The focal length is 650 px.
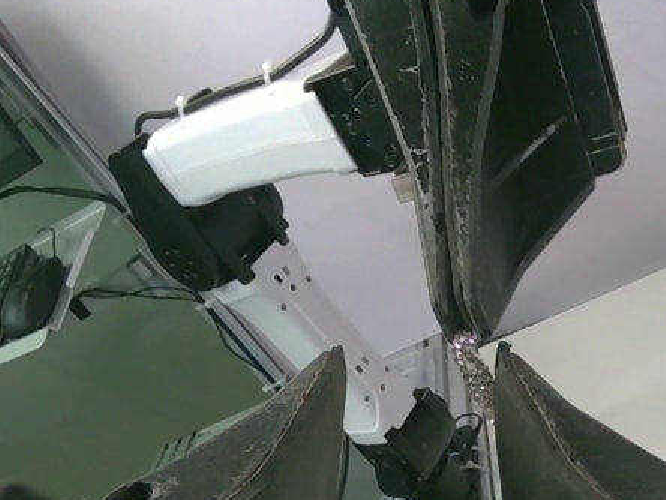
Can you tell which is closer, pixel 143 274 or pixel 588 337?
pixel 588 337

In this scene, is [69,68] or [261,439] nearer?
[261,439]

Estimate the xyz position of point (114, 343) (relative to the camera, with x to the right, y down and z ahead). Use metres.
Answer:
(-0.500, 0.220, 1.580)

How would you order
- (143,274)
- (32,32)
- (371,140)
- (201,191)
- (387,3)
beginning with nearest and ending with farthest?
1. (387,3)
2. (371,140)
3. (201,191)
4. (32,32)
5. (143,274)

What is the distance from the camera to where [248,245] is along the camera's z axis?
515 millimetres

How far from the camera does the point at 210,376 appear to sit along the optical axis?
61.65 inches

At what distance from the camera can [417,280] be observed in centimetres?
88.2

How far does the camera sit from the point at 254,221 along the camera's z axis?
1.690 feet

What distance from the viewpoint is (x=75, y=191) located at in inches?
32.74

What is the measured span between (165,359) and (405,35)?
149.0 cm

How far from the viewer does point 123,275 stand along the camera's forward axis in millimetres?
889

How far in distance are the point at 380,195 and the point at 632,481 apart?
76.1 cm

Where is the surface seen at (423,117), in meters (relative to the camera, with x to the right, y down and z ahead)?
(0.023, -0.032, 0.158)

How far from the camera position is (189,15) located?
74.0 centimetres

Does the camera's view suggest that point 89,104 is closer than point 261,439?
No

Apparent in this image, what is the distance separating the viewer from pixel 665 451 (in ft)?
1.806

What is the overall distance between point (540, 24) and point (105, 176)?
2.376 ft

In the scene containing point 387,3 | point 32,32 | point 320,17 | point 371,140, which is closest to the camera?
point 387,3

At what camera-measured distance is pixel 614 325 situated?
2.380 feet

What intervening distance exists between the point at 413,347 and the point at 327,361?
810mm

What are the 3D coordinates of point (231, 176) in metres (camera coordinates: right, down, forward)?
(-0.062, -0.046, 0.427)

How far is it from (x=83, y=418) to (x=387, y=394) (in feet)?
4.388

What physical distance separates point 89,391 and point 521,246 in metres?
1.652
